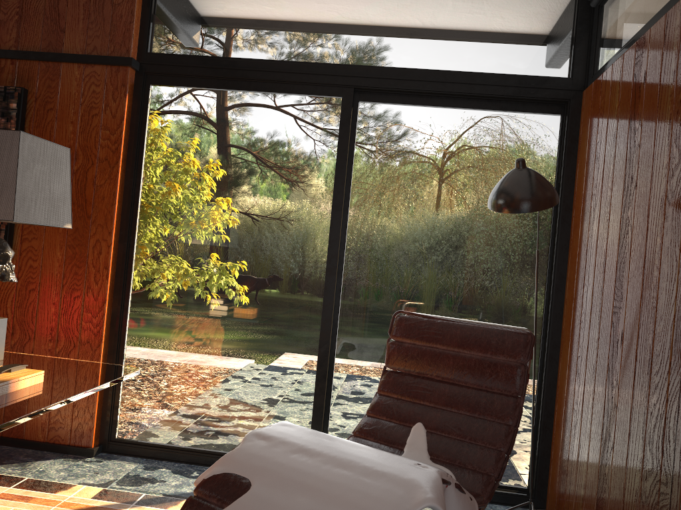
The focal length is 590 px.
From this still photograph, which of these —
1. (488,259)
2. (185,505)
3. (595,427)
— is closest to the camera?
(185,505)

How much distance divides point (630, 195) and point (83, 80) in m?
2.55

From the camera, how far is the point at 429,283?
9.44 feet

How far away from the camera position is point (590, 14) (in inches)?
109

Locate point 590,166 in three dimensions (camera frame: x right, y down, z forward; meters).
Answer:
(1.08, -0.38, 2.55)

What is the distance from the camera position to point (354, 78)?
2871 mm

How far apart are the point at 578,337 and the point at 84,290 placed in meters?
2.32

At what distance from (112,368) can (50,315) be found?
1.17 meters

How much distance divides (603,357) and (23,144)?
82.7 inches

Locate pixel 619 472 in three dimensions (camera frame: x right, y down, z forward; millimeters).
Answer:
(919, 718, 1943)

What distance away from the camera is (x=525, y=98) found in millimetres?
2804

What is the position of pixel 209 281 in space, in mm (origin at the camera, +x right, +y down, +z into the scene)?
(-651, 134, 2938)

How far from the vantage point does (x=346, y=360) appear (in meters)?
2.91

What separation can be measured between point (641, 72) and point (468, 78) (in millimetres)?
890

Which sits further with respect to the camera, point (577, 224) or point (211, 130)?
point (211, 130)

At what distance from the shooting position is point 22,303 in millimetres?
2945

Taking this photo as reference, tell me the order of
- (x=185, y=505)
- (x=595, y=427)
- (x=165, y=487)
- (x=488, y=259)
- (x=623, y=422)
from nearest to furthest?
(x=185, y=505)
(x=623, y=422)
(x=595, y=427)
(x=165, y=487)
(x=488, y=259)

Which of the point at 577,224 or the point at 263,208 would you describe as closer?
the point at 577,224

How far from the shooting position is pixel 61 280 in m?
2.93

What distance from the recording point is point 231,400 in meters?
2.92

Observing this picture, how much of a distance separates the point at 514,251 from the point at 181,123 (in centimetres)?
177

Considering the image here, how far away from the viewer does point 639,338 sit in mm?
1884

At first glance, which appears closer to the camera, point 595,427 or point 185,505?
point 185,505
